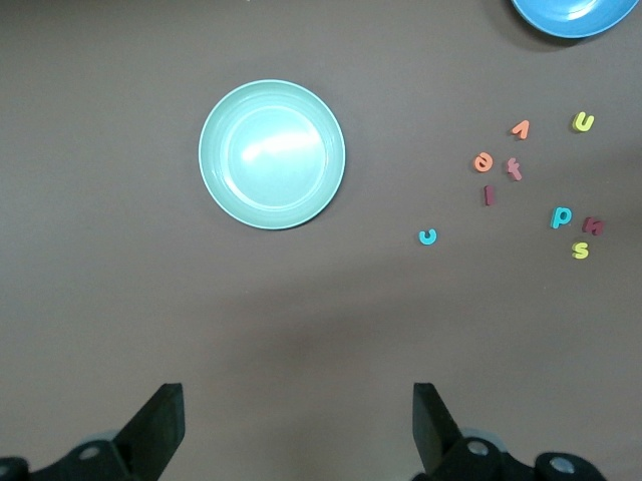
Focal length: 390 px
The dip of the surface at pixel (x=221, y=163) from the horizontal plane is 22°.
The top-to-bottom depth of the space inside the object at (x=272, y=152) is 19 millimeters.
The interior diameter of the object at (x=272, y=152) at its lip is 186 millimeters.
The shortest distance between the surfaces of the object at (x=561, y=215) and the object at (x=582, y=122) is 109 millimeters.
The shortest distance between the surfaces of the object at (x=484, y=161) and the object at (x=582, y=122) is 126 millimeters.
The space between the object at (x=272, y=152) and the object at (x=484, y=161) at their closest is 188 millimeters.
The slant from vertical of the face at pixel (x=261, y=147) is 89°.
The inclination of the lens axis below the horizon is 83°.
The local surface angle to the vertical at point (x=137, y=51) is 90°.
